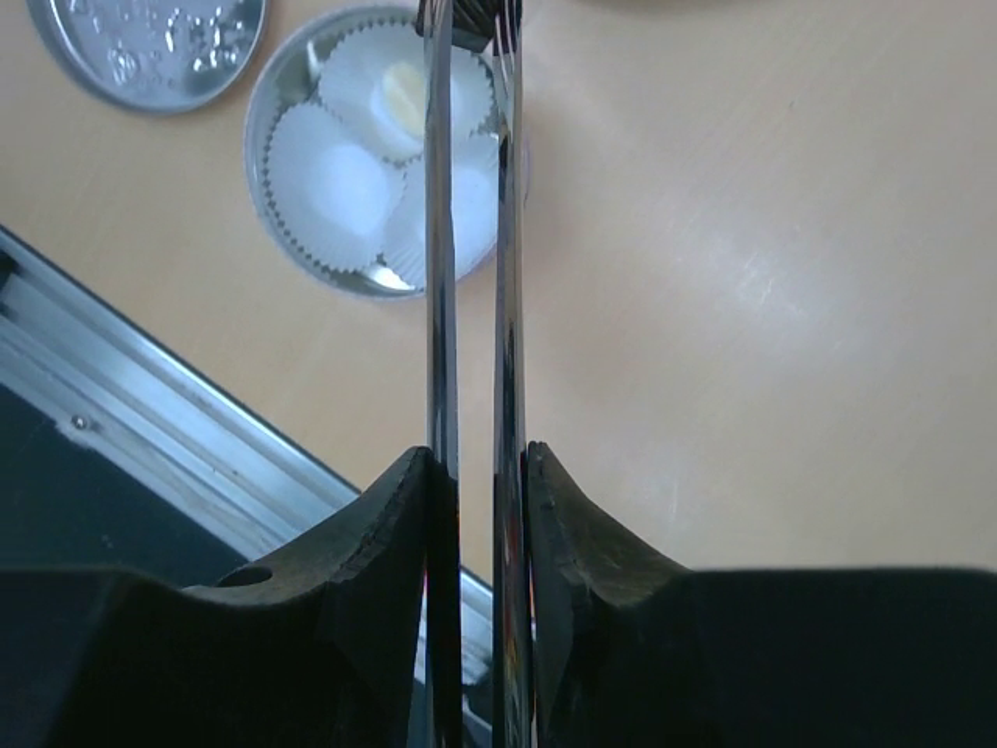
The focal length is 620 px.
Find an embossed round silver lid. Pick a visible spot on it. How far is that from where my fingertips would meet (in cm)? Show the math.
Where the fingertips would meet: pixel (479, 458), depth ≈ 14.9 cm
Embossed round silver lid: pixel (147, 55), depth ≈ 33.7 cm
Forward = object depth − fingertip depth = 33.7 − 14.9 = 18.8 cm
Right of the fingertips ≈ -19.1 cm
Down from the fingertips ≈ -19.9 cm
Total distance = √(forward² + right² + down²) = √(18.8² + (-19.1)² + (-19.9)²) = 33.4 cm
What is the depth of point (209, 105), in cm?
34.5
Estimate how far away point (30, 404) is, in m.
0.396
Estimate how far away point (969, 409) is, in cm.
35.5
